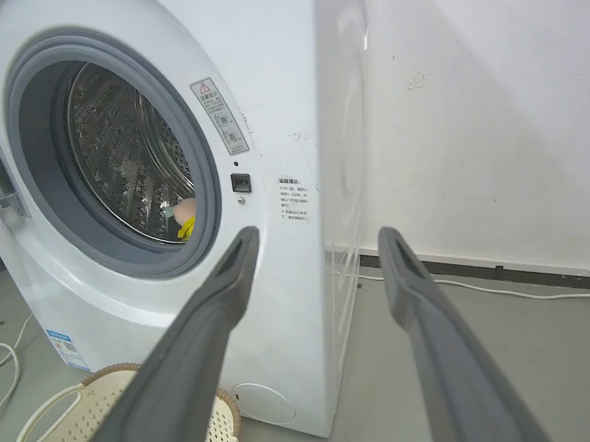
The spot at (x=534, y=72) appears at a camera distance of 612mm.
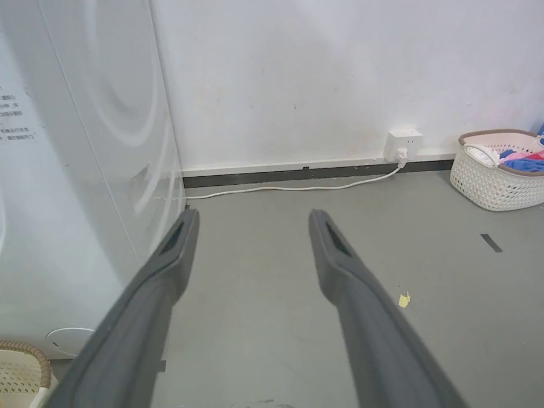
The white washing machine located at (x=54, y=169) appears at a camera distance of 247mm.
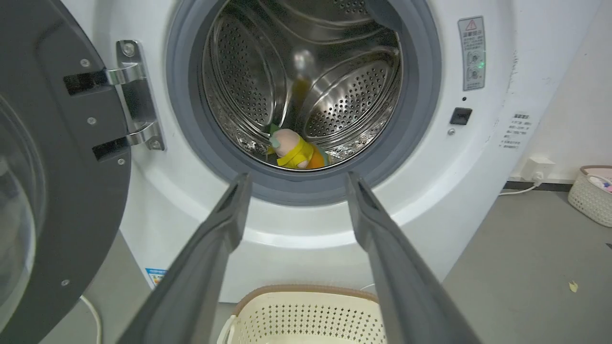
The spot at (x=365, y=158) appears at a camera distance of 396mm.
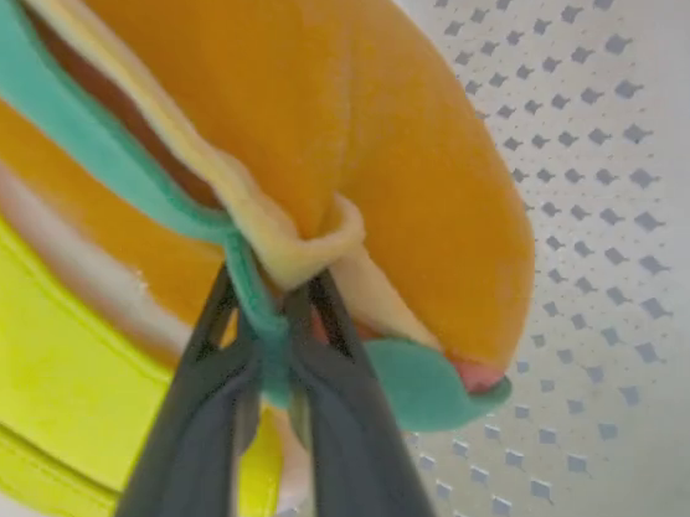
The spot at (x=638, y=136) appears at a camera distance of 182mm.
